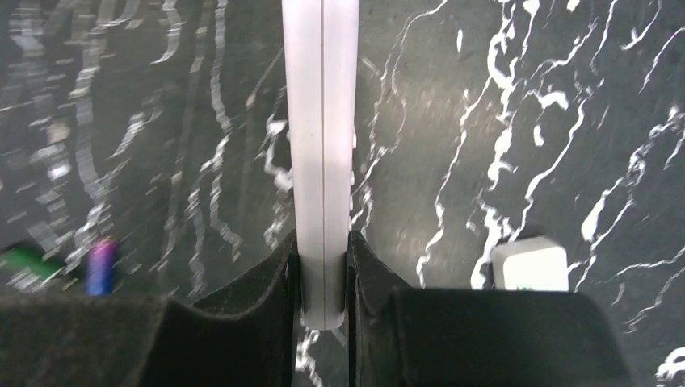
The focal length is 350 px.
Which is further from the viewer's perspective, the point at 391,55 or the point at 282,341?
the point at 391,55

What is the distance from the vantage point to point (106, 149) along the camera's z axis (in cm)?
19.9

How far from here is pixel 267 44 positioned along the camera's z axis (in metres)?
0.18

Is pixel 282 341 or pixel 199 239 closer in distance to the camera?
pixel 282 341

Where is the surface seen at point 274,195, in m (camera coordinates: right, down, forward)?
(-0.040, -0.001, 0.205)

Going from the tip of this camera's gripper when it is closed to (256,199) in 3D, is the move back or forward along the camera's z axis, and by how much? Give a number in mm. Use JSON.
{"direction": "forward", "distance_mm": 57}

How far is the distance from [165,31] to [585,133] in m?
0.23

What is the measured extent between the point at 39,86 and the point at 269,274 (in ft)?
0.63

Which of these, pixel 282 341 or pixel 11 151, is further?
pixel 11 151

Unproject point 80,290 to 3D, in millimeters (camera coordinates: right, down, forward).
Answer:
(-169, 60, 222)

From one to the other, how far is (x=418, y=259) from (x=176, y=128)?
16.1cm

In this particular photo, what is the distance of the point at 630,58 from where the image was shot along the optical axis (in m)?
0.18

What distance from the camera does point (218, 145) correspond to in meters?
0.20

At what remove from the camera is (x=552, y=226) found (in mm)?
210

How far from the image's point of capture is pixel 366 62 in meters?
0.19

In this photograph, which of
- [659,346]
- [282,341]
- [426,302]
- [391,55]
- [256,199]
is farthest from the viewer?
[659,346]

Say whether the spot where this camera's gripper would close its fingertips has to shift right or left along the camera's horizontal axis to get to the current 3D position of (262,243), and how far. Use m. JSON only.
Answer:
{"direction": "left", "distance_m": 0.041}

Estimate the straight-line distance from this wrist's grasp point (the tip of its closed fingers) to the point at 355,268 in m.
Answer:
0.05

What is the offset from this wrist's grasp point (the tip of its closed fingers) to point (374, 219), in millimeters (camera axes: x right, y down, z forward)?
(26, -4, 60)

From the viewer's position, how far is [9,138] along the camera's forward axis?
0.20m

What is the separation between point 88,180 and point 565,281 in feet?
0.93

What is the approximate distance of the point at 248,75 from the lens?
188 millimetres

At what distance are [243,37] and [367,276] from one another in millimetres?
151

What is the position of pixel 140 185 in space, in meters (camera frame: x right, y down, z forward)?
(-0.119, -0.007, 0.204)

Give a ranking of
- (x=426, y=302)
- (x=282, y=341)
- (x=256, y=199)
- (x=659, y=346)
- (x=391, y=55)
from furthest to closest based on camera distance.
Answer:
(x=659, y=346) > (x=256, y=199) > (x=391, y=55) > (x=282, y=341) > (x=426, y=302)

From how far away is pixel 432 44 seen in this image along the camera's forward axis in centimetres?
18.4
